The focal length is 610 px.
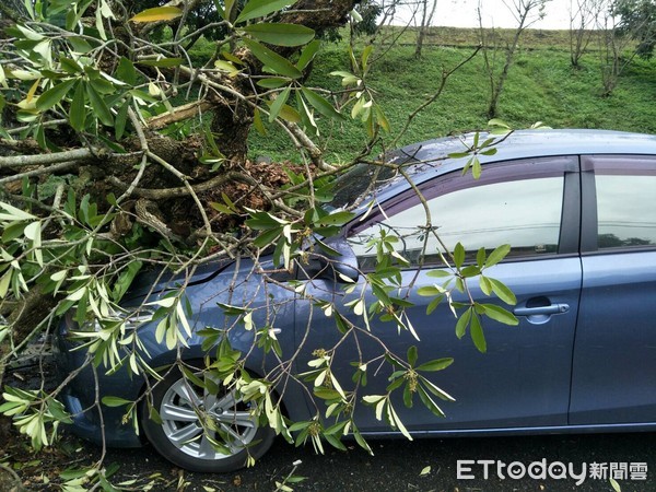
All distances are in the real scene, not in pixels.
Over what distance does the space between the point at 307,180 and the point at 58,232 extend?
5.50 feet

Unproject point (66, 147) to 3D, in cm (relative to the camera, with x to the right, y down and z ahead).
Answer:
(-144, -54, 334)

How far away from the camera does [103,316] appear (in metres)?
2.09

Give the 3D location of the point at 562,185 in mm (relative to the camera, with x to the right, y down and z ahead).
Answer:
(1094, -283, 2832)

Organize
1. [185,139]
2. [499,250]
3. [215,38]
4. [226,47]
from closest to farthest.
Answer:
1. [499,250]
2. [226,47]
3. [185,139]
4. [215,38]

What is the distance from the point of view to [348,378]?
2797mm

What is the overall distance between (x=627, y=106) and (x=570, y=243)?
9.43m

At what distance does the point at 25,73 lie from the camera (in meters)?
1.96

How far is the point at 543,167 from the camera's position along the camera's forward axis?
2.86 meters

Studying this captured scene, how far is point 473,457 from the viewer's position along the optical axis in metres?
3.07

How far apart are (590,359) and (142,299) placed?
209 centimetres

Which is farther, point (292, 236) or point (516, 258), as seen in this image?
point (516, 258)

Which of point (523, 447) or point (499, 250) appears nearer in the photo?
point (499, 250)

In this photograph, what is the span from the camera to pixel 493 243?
2.81m

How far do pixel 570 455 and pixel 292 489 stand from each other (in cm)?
142

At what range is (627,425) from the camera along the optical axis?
2.86 m

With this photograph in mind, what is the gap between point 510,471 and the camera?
2.97m

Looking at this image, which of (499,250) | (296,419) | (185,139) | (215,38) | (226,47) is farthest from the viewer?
(215,38)

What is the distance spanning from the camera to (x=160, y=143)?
3.18 metres

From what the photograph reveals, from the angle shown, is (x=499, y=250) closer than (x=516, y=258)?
Yes

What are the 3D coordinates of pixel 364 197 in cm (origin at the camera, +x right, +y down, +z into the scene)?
(16, -21, 262)

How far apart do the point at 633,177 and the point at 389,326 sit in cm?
135

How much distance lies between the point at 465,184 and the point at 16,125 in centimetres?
265
